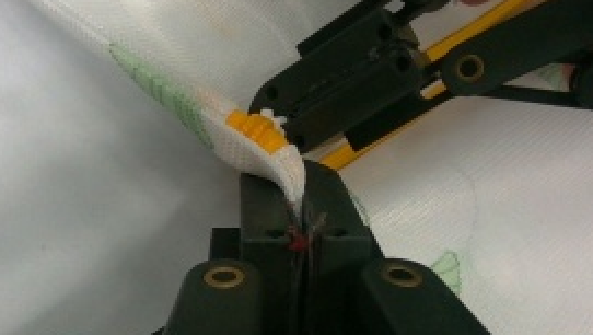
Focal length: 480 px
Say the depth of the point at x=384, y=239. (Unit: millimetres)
133 millimeters

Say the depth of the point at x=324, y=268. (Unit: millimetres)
75 millimeters

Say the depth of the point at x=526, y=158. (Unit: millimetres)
172 millimeters

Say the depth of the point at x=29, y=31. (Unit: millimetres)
131 millimeters

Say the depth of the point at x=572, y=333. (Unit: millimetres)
152 millimeters

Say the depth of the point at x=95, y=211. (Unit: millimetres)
118 millimeters

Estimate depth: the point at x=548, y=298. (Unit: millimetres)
154 millimeters

